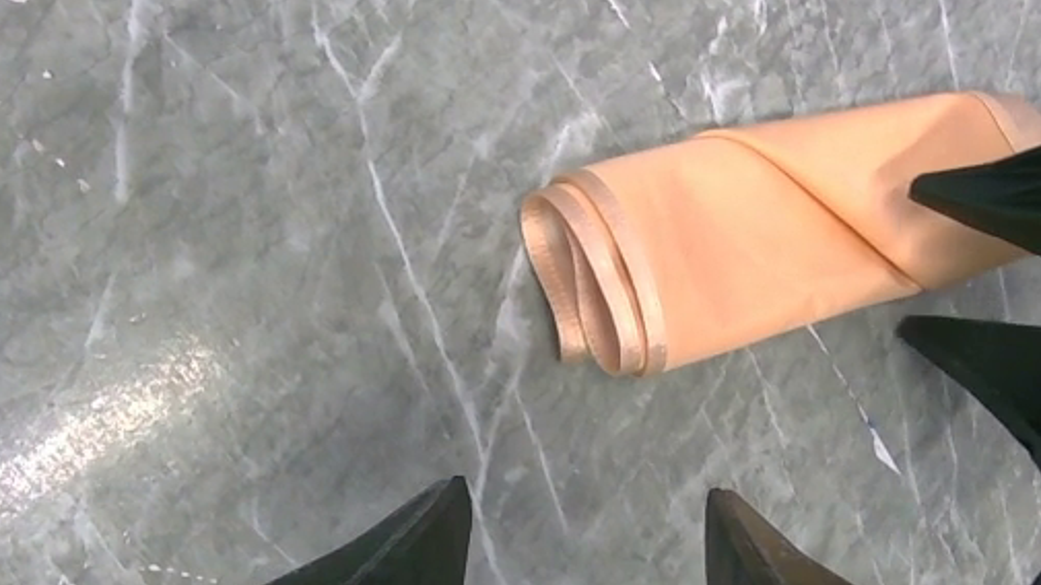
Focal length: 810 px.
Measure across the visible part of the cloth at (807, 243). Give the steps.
Physical size ≈ 8.1 cm
Edges: (771, 123), (829, 316)
Size in the image = √((829 - 771)² + (316 - 123)²) = 202 px
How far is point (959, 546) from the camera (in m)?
0.391
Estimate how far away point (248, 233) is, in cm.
26.5
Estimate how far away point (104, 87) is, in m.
0.249
